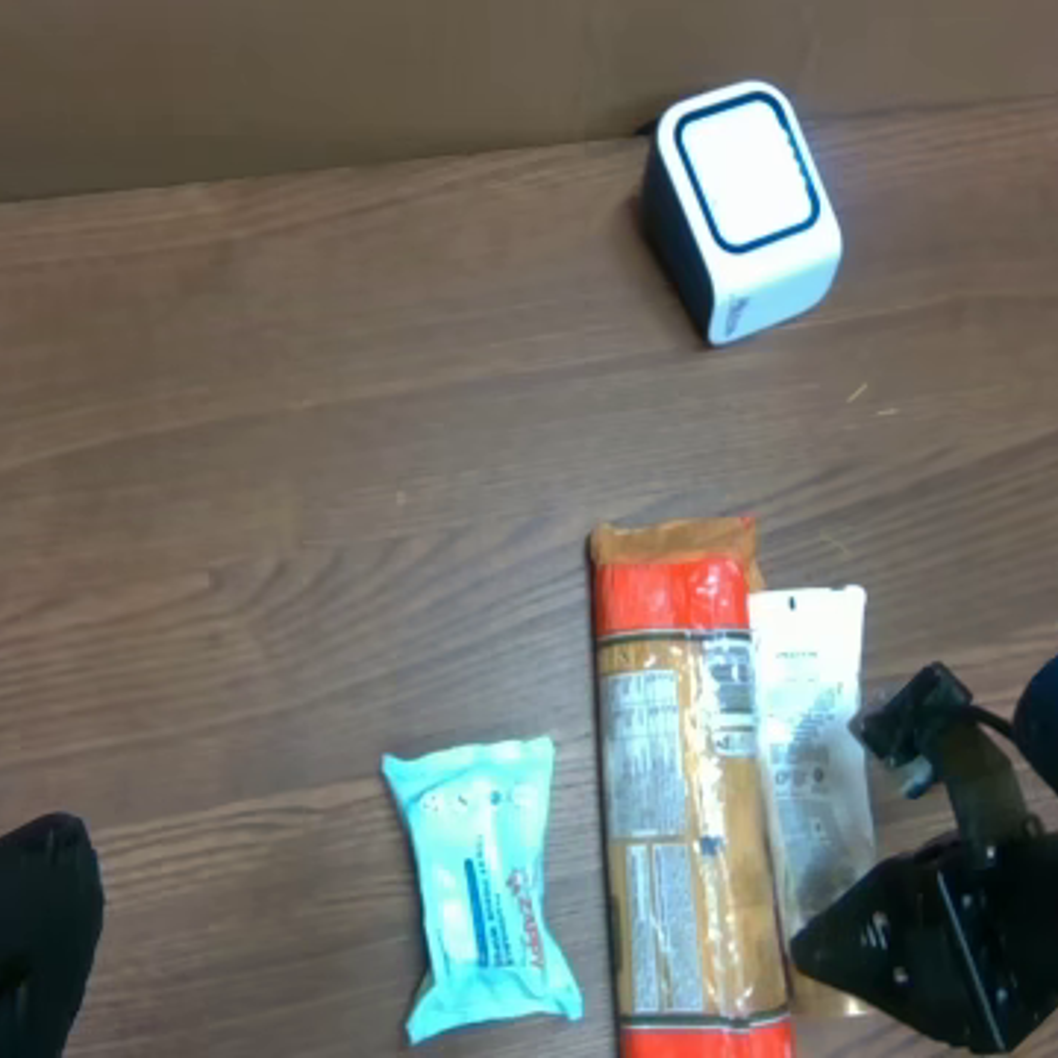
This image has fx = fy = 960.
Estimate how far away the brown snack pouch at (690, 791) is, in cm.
47.4
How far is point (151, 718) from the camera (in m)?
0.48
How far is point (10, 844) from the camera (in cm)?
8.3
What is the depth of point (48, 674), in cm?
48.7
